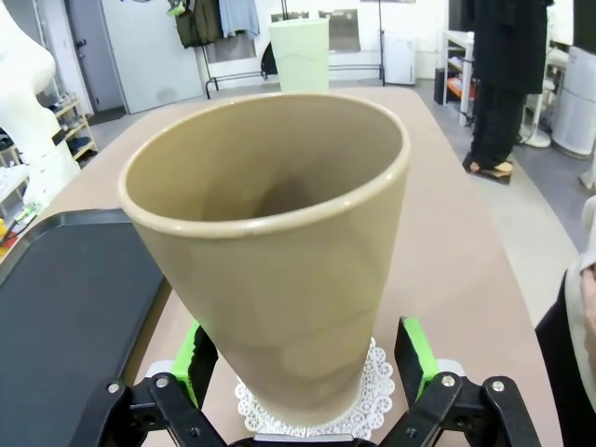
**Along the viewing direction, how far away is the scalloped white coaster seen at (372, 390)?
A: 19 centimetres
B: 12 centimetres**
A

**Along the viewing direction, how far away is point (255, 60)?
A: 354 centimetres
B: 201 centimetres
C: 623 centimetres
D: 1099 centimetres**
A

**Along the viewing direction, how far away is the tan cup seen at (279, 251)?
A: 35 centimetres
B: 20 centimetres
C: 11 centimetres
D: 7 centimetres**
D

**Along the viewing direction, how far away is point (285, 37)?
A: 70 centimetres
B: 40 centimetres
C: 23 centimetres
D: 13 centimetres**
B

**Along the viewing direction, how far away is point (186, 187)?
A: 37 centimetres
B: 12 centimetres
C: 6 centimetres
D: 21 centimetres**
B

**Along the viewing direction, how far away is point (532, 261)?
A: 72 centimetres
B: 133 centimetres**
B

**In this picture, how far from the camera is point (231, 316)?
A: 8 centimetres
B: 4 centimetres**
A

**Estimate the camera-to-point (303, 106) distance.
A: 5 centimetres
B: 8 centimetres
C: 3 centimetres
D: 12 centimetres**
D

